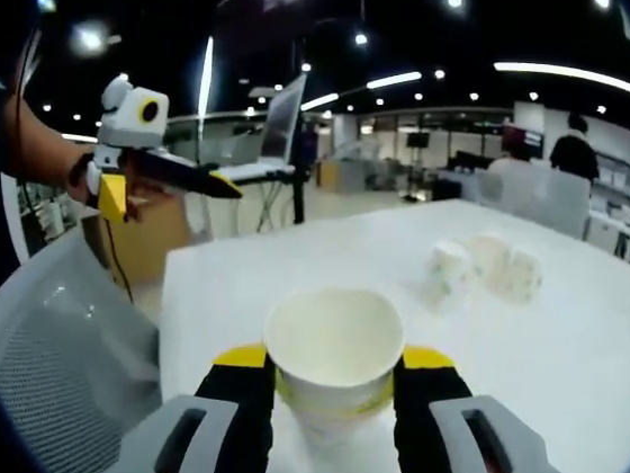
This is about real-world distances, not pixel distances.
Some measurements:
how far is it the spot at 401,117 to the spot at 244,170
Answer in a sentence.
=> It's about 5.75 meters.
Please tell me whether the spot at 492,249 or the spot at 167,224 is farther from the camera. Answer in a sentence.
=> The farther one is the spot at 167,224.
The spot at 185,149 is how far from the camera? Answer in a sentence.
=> The camera is 5.92 meters from the spot at 185,149.
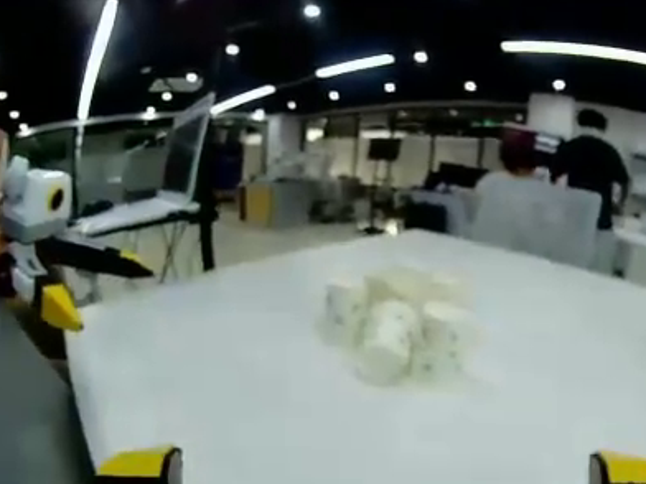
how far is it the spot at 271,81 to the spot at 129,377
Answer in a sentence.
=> It's about 6.05 meters.
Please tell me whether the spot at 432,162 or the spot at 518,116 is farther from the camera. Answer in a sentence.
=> The farther one is the spot at 432,162.
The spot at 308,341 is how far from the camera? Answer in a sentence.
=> The camera is 0.46 meters from the spot at 308,341.
